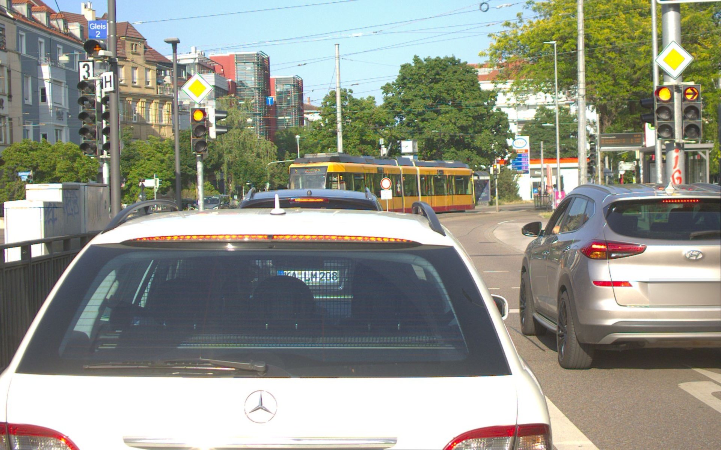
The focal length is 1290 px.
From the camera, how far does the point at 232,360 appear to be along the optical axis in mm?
3498

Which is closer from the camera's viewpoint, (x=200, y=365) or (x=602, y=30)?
(x=200, y=365)

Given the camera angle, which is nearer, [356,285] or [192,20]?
[356,285]

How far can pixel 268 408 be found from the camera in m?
3.41

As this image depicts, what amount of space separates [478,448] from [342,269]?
615 millimetres

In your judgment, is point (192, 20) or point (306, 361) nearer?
point (306, 361)

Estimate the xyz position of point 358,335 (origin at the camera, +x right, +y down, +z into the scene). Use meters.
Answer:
(0.00, 0.32, 3.60)

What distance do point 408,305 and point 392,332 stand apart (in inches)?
7.1

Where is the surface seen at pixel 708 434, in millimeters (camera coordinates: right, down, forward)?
(2290, 1394, 8425)

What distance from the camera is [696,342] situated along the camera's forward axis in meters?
10.5

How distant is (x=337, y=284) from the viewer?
3656 mm

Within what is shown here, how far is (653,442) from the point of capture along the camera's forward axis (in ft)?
26.9

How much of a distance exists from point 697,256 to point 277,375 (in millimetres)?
7626

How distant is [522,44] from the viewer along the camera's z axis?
7048 centimetres

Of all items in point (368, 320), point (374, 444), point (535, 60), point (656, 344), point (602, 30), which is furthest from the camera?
point (535, 60)

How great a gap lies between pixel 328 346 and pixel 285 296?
192 mm

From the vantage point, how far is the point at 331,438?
11.1 feet

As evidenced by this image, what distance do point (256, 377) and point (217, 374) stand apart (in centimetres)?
11

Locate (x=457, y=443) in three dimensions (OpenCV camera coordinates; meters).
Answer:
(0.26, 0.58, 3.39)

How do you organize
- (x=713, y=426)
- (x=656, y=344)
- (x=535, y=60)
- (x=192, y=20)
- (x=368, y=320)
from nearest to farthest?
1. (x=368, y=320)
2. (x=713, y=426)
3. (x=656, y=344)
4. (x=192, y=20)
5. (x=535, y=60)

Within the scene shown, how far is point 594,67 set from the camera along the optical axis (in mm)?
66323

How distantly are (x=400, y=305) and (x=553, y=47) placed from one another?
217ft

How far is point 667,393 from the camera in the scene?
33.5 feet
